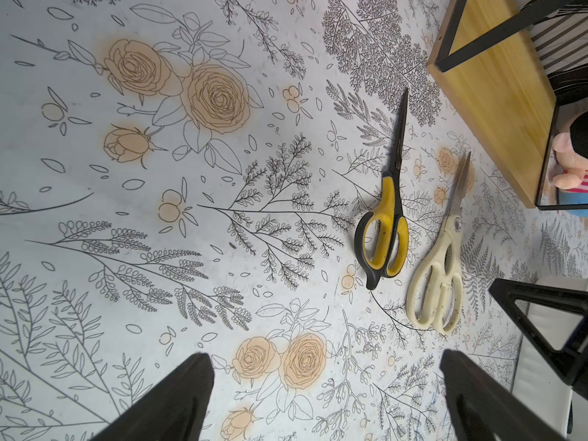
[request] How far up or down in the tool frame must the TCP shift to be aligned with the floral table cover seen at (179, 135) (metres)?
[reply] 0.065 metres up
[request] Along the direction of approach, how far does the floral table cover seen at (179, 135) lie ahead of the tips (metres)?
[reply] around 0.085 metres
